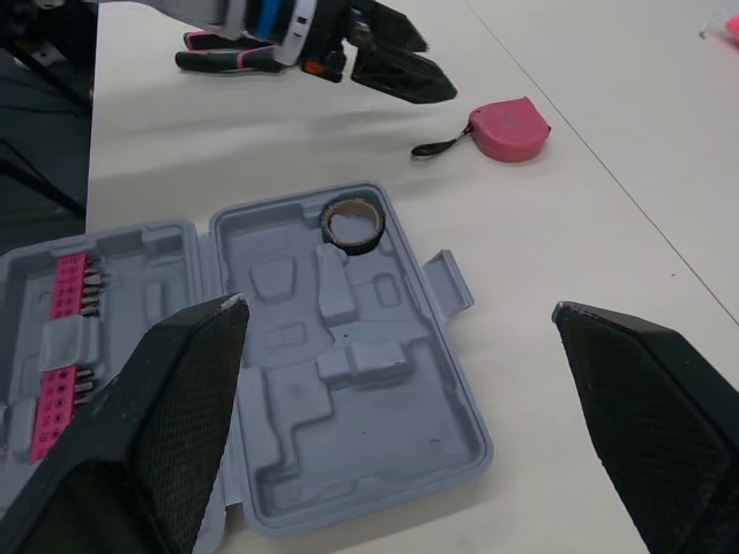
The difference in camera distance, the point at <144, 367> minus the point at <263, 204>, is -24 centimeters.
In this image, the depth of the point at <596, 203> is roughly 34 centimeters.
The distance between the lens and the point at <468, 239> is 32 centimeters.
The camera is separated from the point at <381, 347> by 25 centimeters.
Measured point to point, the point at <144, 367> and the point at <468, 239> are 27 centimeters apart.
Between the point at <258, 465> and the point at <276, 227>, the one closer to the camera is the point at <258, 465>.
